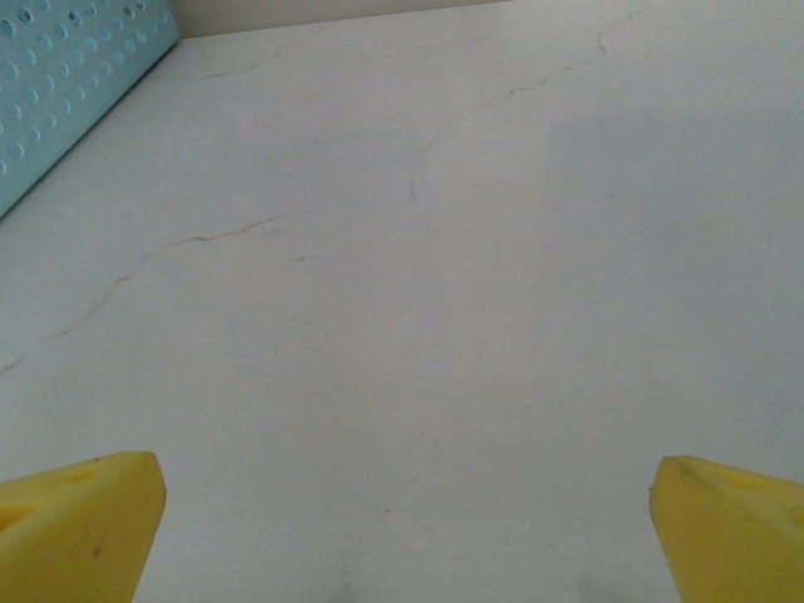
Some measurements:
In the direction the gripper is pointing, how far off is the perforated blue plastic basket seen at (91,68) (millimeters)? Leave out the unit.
285
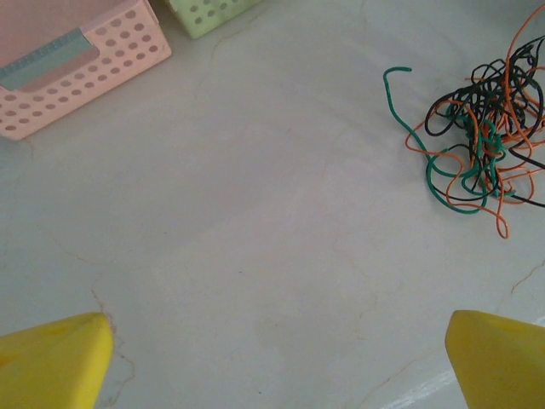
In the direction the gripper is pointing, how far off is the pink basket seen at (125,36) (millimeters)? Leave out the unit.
266
